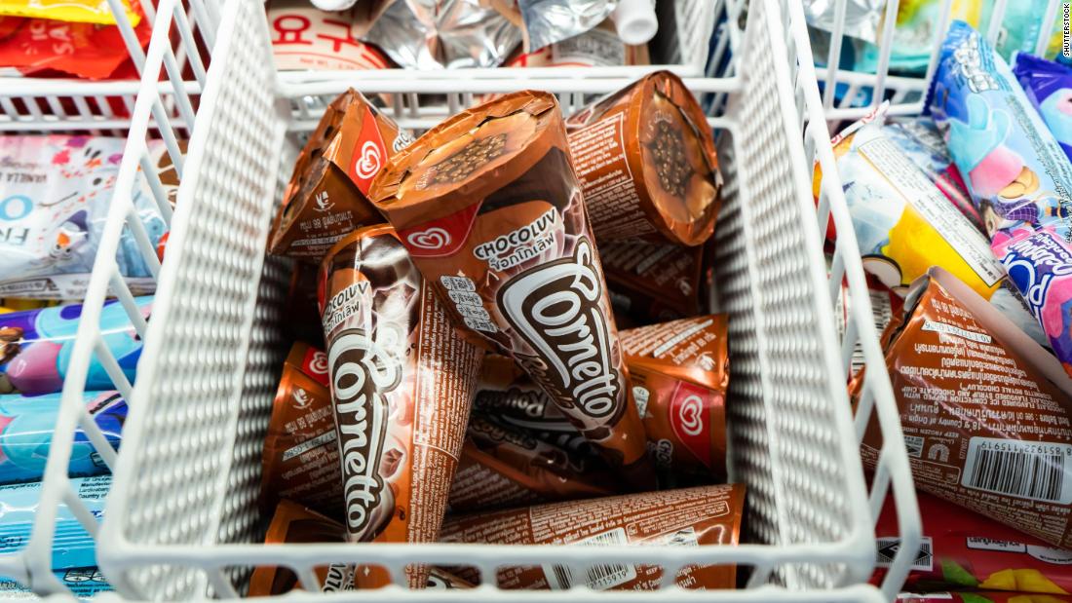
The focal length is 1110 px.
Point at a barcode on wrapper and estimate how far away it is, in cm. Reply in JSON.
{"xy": [596, 571], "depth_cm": 42.5}
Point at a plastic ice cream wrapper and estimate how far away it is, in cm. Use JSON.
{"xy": [518, 258], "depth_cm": 39.5}
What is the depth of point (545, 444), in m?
0.484
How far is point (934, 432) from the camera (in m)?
0.447
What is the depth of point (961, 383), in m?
0.445
